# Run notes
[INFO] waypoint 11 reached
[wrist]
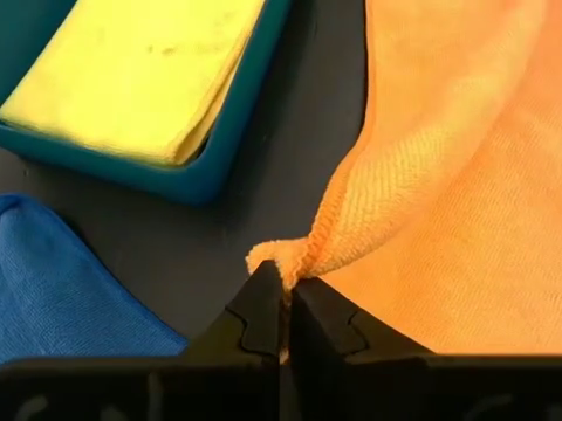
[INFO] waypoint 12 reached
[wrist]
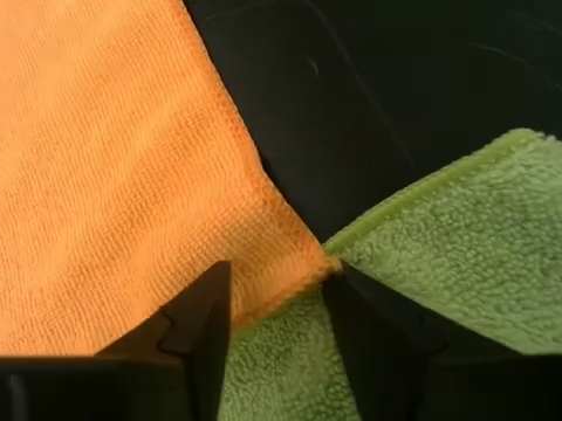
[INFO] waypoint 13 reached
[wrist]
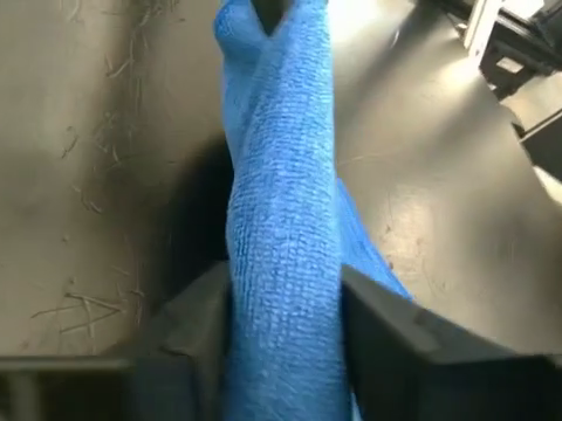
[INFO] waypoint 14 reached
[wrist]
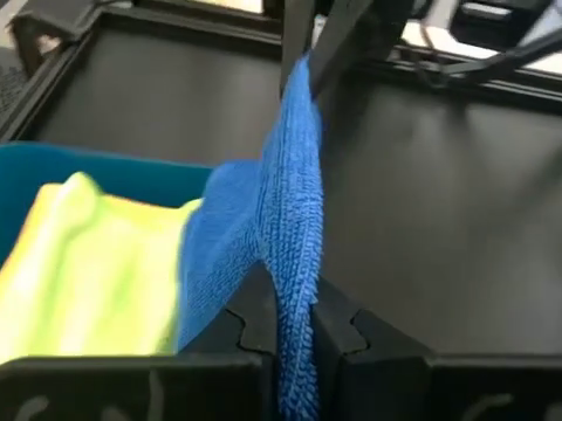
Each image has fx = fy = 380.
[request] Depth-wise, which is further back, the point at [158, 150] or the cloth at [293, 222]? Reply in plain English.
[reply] Farther: the point at [158, 150]
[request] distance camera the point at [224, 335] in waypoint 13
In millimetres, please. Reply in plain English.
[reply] Roughly 84 millimeters from the viewpoint.
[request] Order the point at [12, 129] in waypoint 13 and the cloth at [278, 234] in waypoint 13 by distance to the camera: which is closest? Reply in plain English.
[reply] The cloth at [278, 234] in waypoint 13 is closer.
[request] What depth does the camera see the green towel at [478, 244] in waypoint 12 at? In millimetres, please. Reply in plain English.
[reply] Roughly 102 millimeters.
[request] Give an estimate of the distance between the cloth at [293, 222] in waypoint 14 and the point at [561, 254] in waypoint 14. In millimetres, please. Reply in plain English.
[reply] Straight line: 409 millimeters.
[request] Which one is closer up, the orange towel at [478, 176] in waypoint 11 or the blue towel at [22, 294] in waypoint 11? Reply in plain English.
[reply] I'd say the blue towel.
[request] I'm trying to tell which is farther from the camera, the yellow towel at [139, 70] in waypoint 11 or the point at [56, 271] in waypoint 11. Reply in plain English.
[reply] The yellow towel at [139, 70] in waypoint 11 sits farther back.
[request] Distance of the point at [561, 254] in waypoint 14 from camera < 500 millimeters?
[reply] Yes.
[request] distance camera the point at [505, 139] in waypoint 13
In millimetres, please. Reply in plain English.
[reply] The depth is 400 millimeters.
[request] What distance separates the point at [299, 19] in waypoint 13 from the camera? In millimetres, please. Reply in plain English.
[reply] It's 104 millimeters away.
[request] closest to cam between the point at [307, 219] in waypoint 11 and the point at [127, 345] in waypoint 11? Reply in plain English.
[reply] Closer: the point at [127, 345] in waypoint 11
